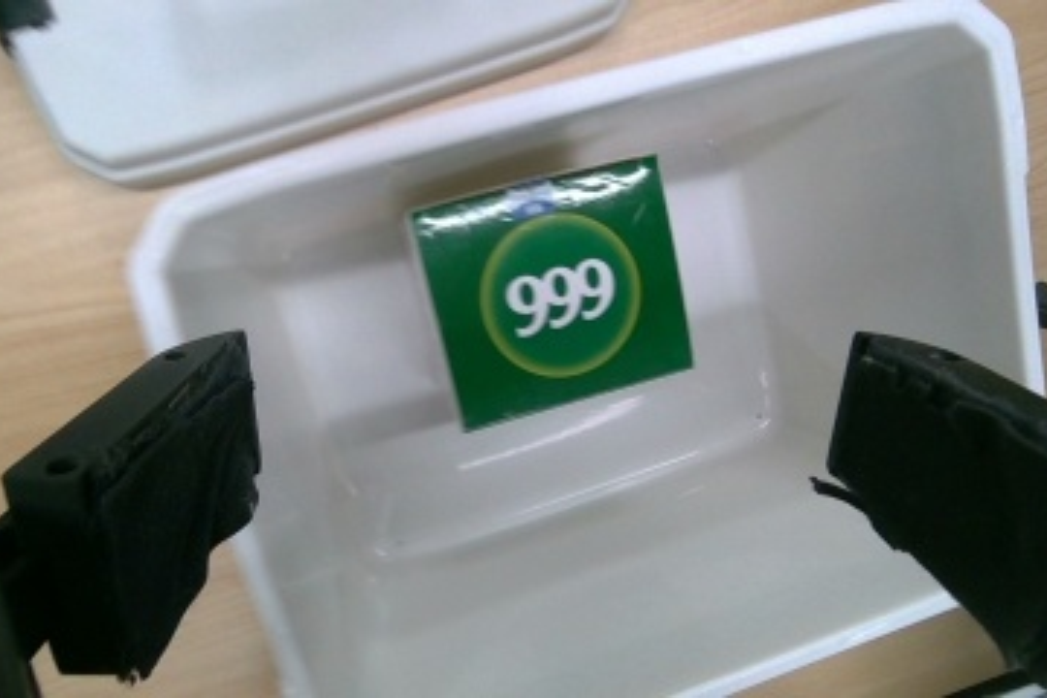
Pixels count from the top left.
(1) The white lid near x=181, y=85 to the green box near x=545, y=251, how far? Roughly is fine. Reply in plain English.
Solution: Just about 152 millimetres.
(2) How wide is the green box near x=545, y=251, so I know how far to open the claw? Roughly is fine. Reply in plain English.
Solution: About 84 millimetres.
